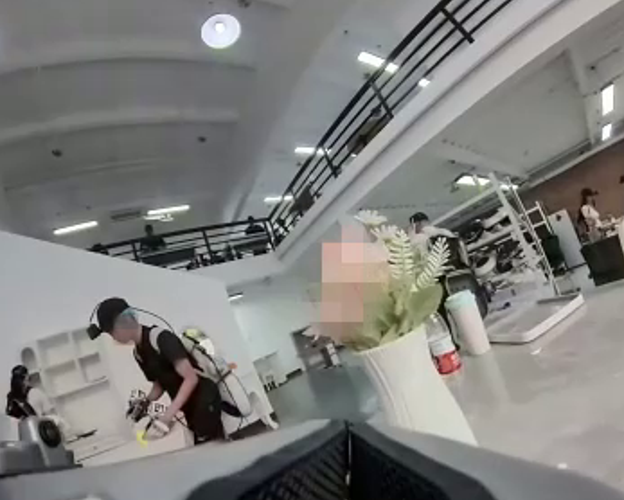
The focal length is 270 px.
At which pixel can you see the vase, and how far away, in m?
(409, 387), 0.216 m

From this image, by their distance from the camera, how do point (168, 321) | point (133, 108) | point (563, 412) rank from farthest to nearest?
point (133, 108), point (168, 321), point (563, 412)

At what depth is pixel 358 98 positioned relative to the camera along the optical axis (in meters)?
3.73

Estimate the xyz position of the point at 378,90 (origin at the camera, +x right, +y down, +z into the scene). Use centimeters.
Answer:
(82.8, -212.6, 335.0)

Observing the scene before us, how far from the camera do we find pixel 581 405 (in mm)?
257

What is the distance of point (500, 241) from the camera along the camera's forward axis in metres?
2.49

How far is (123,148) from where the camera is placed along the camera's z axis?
5805 millimetres

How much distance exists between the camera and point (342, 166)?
4.52 metres

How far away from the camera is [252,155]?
21.980ft

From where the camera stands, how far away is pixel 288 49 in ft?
15.28

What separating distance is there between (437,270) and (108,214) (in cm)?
934.7

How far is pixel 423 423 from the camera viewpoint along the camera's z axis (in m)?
0.20

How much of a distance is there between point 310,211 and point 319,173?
1.02 meters

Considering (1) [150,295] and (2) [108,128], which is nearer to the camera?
(1) [150,295]

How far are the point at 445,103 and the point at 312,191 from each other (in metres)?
3.15

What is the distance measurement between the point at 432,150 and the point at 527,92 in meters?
1.50

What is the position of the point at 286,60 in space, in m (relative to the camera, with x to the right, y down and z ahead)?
(-0.537, -3.615, 4.794)

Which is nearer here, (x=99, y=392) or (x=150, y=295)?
(x=99, y=392)
